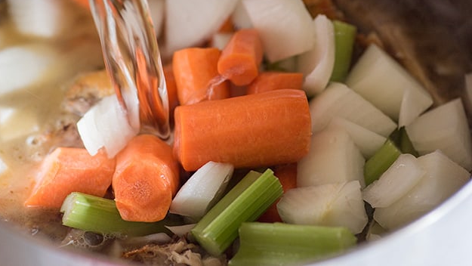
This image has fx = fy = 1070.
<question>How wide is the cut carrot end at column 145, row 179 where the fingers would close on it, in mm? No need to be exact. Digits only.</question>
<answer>25</answer>
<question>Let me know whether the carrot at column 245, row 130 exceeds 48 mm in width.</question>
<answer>no</answer>
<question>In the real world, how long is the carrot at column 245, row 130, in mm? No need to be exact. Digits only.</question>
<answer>53</answer>
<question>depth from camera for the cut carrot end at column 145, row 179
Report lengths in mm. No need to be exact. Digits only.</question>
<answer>414</answer>
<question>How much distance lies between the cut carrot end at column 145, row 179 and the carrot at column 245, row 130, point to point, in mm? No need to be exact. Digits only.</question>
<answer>43</answer>
